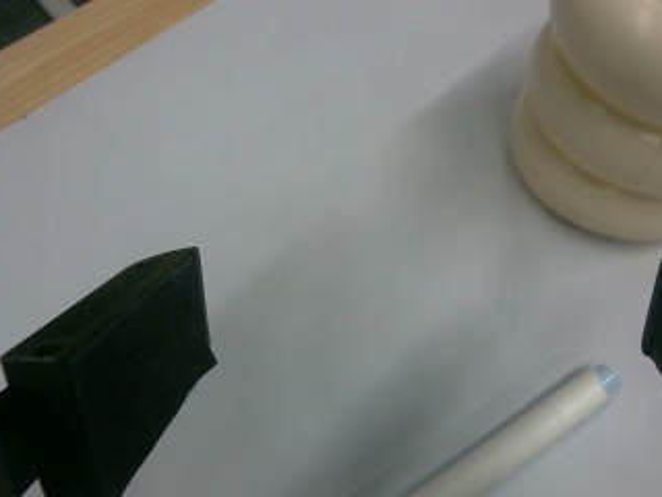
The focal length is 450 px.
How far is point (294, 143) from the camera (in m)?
0.232
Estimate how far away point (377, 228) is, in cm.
20.9
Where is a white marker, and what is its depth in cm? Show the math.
Pixel: (557, 411)
Edges: (505, 422), (531, 457)
Apparent size = sqrt((531 - 505)^2 + (457 - 422)^2) = 44 px
Actual size: about 1.5 cm
Depth = focal length * actual size / apparent size = 450 * 1.5 / 44 = 15.3 cm
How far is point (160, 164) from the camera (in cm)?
23.0
